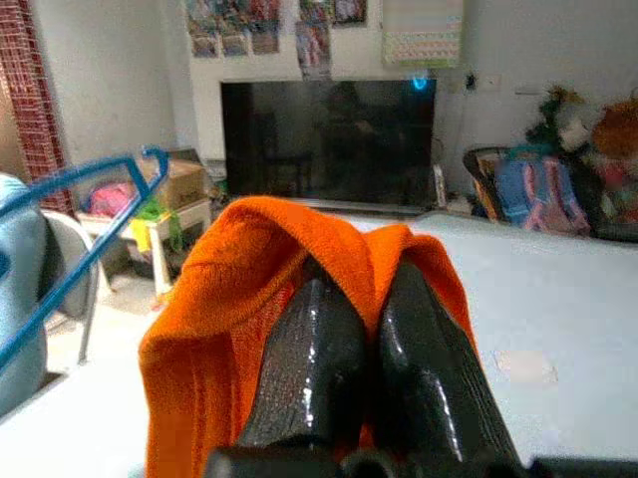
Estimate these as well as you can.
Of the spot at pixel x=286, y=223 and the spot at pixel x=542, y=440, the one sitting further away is the spot at pixel x=542, y=440.
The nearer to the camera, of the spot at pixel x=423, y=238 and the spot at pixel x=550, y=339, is the spot at pixel x=423, y=238.
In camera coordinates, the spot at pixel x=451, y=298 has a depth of 0.10 m.
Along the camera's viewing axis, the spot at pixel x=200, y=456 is 0.10 m out.
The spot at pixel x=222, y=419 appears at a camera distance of 0.10 m.
